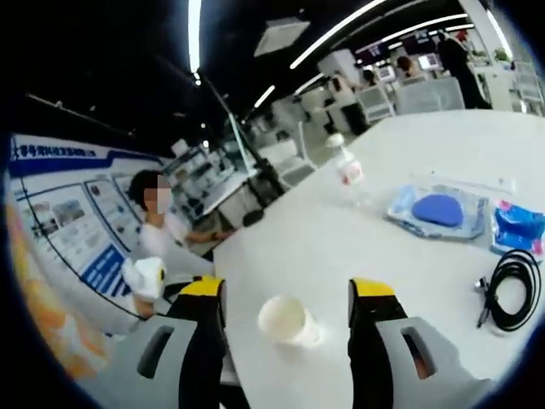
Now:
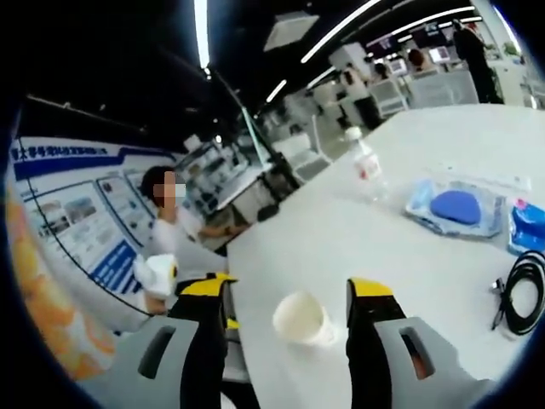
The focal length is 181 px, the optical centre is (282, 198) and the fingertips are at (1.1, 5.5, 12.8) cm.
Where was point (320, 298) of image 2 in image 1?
[304, 300]
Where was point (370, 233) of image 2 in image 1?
[352, 236]
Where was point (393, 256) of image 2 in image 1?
[376, 259]
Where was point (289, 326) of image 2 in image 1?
[274, 327]
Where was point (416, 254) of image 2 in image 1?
[398, 256]
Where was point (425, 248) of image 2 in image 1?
[407, 250]
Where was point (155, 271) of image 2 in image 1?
[143, 274]
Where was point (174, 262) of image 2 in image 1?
[161, 266]
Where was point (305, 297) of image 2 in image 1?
[288, 300]
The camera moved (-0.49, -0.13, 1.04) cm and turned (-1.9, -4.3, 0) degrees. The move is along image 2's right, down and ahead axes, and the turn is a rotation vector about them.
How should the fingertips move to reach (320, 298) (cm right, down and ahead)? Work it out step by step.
Match in image 1: (304, 300)
Lens distortion: too large to triangulate
Estimated depth ≈ 27.2 cm
Right of the camera ≈ 6.5 cm
Down from the camera ≈ 17.2 cm
Offset = (right, down, depth) − fingertips = (6.5, 17.2, 27.2) − (1.1, 5.5, 12.8) = (5.4, 11.7, 14.4) cm
Between the fingers? no
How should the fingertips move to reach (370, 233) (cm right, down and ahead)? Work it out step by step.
Match in image 1: (352, 236)
Lens distortion: small
Corrected for the turn = (352, 236) rotated by (1.9, 4.3, 0) degrees = (368, 231)
Shift in x = 368 − 370 = -2 px, too small to triangulate
Estimated depth ≈ 32.9 cm
Right of the camera ≈ 17.5 cm
Down from the camera ≈ 6.9 cm
Offset = (right, down, depth) − fingertips = (17.5, 6.9, 32.9) − (1.1, 5.5, 12.8) = (16.4, 1.4, 20.1) cm
Between the fingers? no
